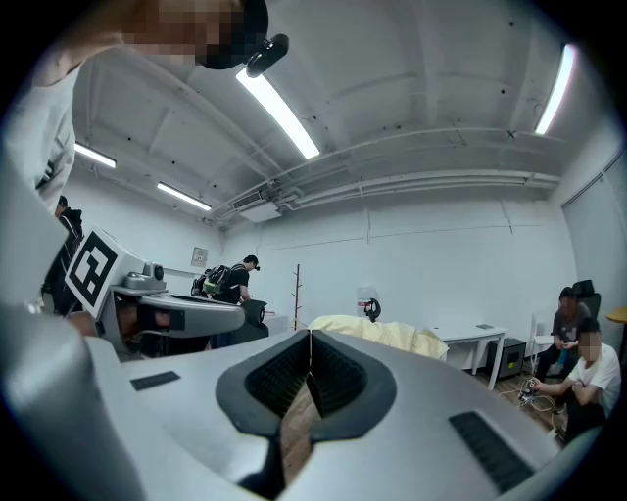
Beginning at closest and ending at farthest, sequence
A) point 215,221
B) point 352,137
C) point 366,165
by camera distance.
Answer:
1. point 352,137
2. point 366,165
3. point 215,221

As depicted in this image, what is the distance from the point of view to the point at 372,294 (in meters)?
1.958

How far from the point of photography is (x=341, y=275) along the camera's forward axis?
236.0 cm

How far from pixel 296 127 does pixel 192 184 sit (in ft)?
8.996

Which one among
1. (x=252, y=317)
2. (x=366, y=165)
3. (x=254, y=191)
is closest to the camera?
(x=252, y=317)

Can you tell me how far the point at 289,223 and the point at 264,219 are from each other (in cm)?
63.0

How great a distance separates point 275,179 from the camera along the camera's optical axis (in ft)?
6.788

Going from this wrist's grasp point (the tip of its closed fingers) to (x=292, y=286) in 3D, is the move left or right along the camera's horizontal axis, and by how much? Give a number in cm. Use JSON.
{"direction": "left", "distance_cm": 38.6}

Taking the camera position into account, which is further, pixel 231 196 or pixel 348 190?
pixel 231 196

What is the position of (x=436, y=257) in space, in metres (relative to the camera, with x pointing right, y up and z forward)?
(1.746, -0.036, 1.739)

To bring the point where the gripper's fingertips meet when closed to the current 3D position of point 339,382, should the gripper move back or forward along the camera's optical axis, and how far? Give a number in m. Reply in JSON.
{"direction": "back", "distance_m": 0.021}

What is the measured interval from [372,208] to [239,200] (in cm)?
259.3

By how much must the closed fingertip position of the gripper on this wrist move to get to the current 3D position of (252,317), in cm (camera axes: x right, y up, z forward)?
(-39.9, -36.3, 79.6)

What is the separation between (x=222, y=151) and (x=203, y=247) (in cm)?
281.2

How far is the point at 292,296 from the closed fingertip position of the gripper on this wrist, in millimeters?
2706

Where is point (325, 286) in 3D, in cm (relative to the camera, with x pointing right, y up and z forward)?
(21.0, -52.1, 243.6)

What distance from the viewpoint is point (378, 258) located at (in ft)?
7.036

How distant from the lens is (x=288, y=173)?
8.703 ft

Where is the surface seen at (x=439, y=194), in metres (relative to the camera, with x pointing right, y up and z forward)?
(2.053, 0.996, 1.872)

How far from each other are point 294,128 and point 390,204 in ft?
6.089

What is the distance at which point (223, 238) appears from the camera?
429.4 centimetres

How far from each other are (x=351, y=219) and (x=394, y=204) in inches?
30.57

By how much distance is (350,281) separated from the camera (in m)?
2.268

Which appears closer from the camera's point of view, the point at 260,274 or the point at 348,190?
the point at 348,190

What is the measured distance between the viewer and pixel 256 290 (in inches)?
124.24

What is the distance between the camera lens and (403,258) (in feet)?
6.462

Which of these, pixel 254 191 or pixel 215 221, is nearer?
pixel 254 191
